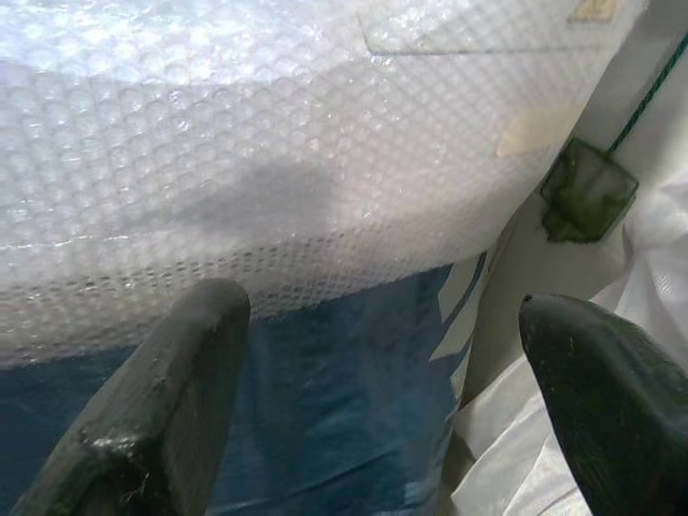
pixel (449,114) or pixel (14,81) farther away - pixel (449,114)
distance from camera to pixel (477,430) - 0.58 meters
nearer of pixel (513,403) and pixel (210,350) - pixel (210,350)
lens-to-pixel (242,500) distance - 0.37 meters
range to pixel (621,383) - 0.07 meters
